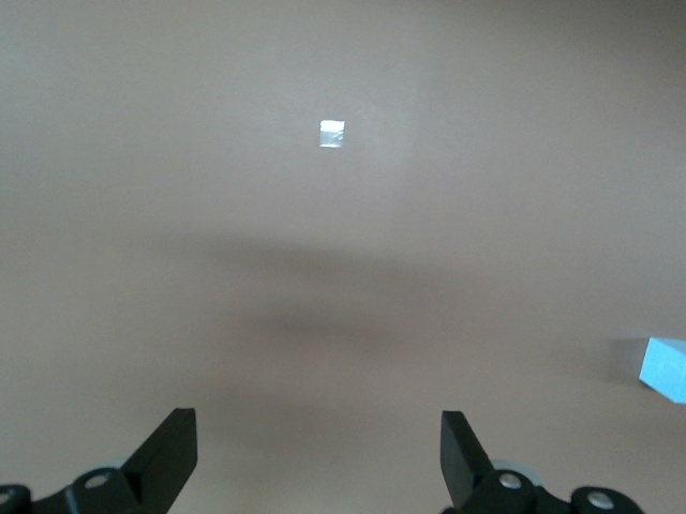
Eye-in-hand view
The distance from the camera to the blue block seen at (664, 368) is 526mm.
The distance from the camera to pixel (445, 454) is 143mm.
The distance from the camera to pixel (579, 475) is 587mm.
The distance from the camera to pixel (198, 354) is 539mm.
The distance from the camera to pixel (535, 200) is 505mm.
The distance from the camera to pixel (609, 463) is 583mm.
